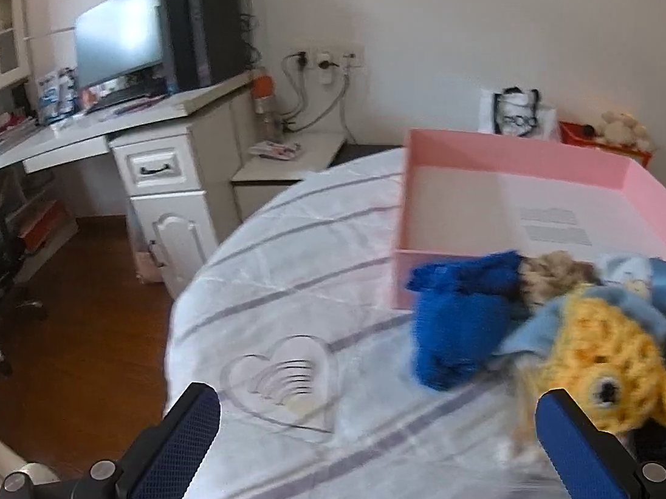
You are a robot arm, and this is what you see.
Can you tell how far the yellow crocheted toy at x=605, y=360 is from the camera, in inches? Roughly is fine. 6 in.
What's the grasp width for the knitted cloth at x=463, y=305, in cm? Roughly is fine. About 5 cm, judging by the image.
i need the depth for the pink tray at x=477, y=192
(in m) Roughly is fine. Close to 0.38 m.
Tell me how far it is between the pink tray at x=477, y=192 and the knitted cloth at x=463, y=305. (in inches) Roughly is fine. Best guess: 9 in.
